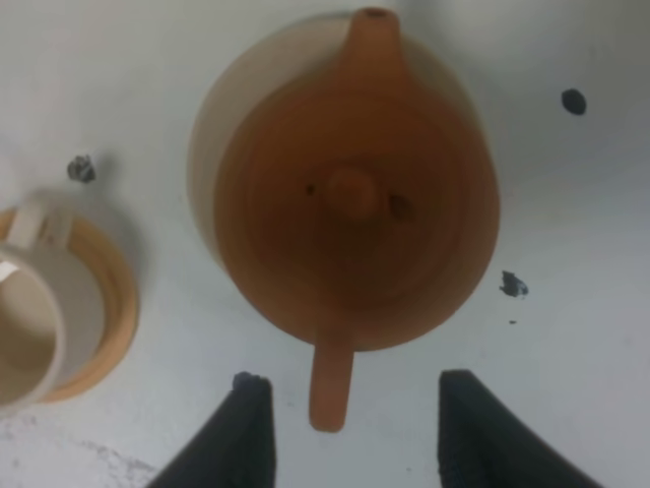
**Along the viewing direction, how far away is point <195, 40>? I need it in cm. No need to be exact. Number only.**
23

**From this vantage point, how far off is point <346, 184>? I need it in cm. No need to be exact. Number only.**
16

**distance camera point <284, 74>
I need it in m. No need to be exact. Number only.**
0.22

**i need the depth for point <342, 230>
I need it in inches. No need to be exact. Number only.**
7

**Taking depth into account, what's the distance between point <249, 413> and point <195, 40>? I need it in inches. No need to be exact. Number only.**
7

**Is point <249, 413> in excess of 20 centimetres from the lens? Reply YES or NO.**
NO.

